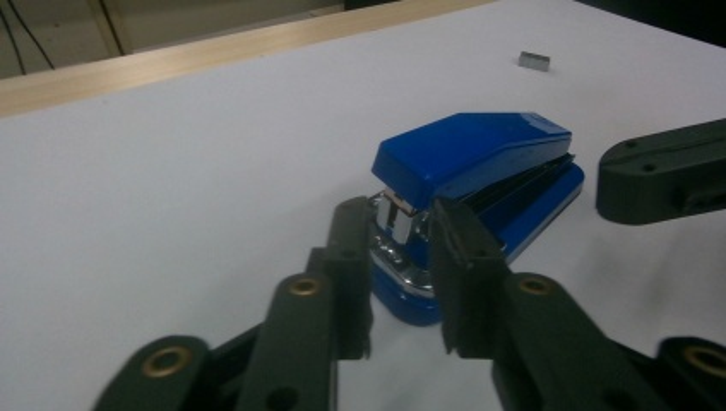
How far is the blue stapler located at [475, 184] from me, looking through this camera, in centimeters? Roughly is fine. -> Estimated at 11 cm.
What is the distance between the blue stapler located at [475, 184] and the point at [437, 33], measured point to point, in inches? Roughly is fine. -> Roughly 11 in in a straight line.
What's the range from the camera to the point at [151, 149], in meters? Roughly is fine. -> Its depth is about 0.20 m.
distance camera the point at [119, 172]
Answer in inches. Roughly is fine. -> It's about 7 in away.
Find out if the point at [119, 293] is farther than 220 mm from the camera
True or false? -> False
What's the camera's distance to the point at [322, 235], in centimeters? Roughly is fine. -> 17 cm, roughly.
